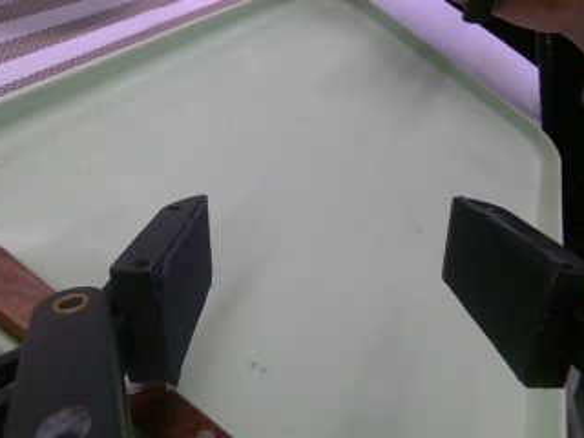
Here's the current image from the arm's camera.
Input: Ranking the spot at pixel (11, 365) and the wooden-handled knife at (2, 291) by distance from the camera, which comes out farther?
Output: wooden-handled knife at (2, 291)
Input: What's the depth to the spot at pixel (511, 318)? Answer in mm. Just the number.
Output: 81
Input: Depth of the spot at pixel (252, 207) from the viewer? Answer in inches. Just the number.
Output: 7.4
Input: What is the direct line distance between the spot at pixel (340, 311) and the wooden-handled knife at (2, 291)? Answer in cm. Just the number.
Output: 12.4
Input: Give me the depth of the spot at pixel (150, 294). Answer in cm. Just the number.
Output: 7.1
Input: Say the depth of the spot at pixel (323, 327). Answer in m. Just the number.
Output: 0.168
